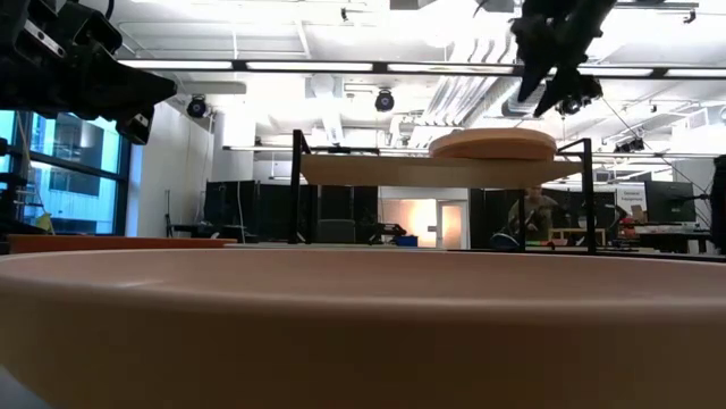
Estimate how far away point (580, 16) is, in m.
0.537
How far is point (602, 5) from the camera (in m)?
0.534
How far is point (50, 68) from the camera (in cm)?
32.8
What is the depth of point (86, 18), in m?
0.374
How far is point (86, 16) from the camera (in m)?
0.370
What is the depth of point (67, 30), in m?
0.365
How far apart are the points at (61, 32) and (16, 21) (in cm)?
8.6
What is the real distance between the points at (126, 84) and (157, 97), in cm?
2.7
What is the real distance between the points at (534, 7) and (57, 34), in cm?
65.3
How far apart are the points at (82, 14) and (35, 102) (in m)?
0.099
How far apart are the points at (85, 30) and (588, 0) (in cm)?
64.1
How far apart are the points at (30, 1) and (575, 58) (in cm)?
64.7
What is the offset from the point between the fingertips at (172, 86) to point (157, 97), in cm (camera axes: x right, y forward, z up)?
-1.6, -0.1, -1.1
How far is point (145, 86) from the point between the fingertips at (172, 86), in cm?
2.4
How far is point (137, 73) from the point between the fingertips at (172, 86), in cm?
3.3
